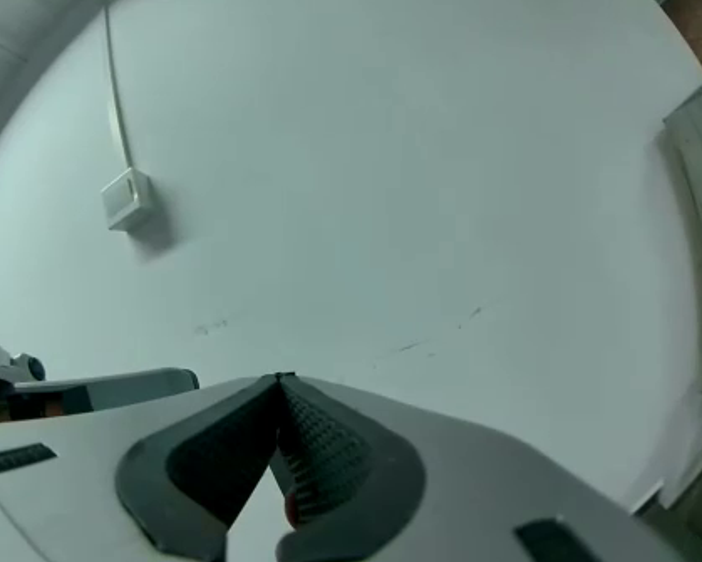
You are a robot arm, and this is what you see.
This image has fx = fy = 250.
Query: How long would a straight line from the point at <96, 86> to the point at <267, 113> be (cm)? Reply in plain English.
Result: The point at <96, 86> and the point at <267, 113> sit about 57.3 cm from each other.
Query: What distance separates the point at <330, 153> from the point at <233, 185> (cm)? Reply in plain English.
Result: The point at <233, 185> lies at a distance from the point at <330, 153> of about 16.8 cm.
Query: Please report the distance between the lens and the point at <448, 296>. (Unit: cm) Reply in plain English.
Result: The point at <448, 296> sits 37.8 cm from the camera.
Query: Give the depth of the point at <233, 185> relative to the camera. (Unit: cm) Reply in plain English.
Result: Along the camera's viewing axis, the point at <233, 185> is 36.1 cm out.
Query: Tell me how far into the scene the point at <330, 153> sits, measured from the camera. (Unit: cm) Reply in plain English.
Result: The distance between the lens and the point at <330, 153> is 36.6 cm.
